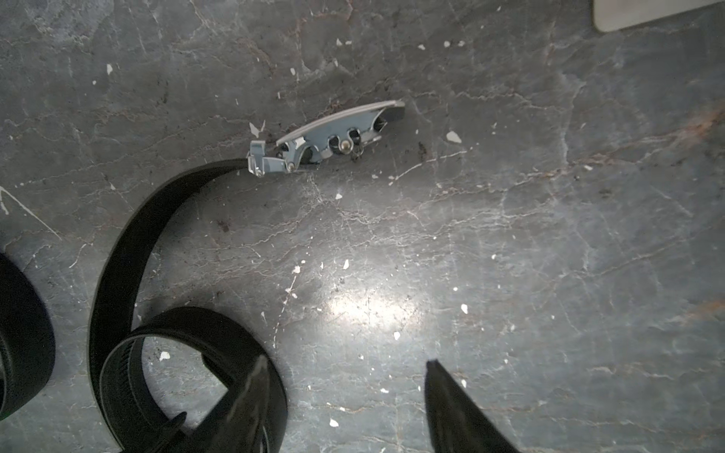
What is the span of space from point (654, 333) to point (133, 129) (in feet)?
1.213

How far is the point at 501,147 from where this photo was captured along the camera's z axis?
149 mm

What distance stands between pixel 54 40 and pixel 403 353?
32.2 centimetres

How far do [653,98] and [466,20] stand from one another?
0.340 ft

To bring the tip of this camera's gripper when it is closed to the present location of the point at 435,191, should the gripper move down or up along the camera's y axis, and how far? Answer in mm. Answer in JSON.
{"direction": "up", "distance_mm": 72}

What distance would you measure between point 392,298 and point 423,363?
0.053 m

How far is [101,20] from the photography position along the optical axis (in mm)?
168

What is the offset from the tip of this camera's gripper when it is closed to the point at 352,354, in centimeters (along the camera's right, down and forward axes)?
(-0.1, 4.1, 10.1)

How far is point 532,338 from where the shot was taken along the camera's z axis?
17.1 centimetres

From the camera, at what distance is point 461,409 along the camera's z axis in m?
0.069

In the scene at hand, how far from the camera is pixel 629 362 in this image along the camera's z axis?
0.542 feet

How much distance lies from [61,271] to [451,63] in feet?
1.132

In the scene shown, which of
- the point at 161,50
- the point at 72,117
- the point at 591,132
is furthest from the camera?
the point at 72,117

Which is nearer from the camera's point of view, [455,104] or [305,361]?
[455,104]

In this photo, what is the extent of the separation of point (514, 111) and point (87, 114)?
0.289 metres

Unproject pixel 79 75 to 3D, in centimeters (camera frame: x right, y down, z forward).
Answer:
(-19.4, -10.0, 17.9)

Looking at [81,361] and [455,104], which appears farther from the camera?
[81,361]

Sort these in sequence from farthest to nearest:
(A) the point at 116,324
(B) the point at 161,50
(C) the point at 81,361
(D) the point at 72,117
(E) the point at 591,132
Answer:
1. (C) the point at 81,361
2. (A) the point at 116,324
3. (D) the point at 72,117
4. (B) the point at 161,50
5. (E) the point at 591,132

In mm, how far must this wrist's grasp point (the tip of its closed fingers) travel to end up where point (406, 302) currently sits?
92

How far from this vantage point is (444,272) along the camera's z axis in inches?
6.71

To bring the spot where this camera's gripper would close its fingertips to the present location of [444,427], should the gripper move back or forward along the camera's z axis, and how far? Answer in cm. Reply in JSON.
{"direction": "back", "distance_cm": 1.8}

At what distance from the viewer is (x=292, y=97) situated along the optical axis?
0.526ft

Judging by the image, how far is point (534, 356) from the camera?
0.174m

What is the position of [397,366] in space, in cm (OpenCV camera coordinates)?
(3.4, 9.8, 19.2)

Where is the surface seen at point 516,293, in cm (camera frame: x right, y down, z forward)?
(10.7, 4.1, 16.6)

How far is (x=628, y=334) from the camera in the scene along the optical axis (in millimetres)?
161
